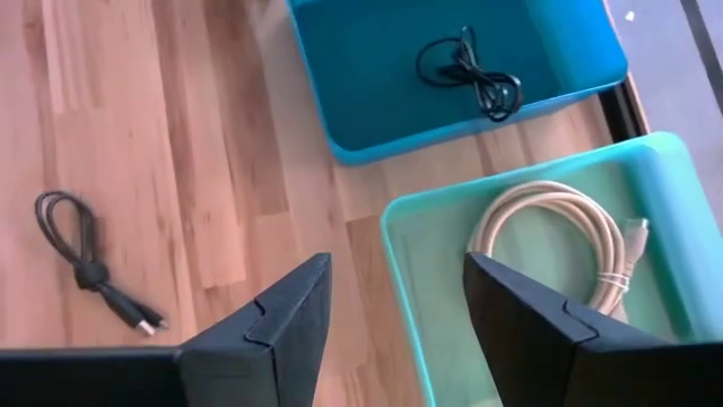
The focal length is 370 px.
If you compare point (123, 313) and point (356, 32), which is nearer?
point (123, 313)

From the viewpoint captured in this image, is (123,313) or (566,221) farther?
(566,221)

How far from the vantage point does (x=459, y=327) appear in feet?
1.03

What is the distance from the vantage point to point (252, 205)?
312 millimetres

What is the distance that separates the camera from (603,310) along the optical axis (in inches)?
12.14

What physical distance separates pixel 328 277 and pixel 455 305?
24.7 centimetres

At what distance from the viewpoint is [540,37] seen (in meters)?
0.37

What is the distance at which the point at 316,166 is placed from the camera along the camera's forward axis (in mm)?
324

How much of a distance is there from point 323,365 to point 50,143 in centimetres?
29.2

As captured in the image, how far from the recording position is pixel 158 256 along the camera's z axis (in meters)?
0.30

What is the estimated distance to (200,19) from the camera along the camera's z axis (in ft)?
1.09

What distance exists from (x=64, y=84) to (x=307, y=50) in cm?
20.9

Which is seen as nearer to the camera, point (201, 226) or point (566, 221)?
point (201, 226)

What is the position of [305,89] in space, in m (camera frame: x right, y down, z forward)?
(-0.058, -0.104, 0.334)

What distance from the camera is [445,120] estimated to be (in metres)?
0.34

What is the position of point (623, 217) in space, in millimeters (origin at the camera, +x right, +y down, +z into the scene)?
(237, 13, 339)

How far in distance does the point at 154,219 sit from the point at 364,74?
223 mm

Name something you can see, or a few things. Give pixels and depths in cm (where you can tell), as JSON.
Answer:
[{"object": "blue bin", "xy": [451, 68], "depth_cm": 33.2}, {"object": "beige cable", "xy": [566, 244]}, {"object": "green bin", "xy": [667, 193], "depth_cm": 30.8}]
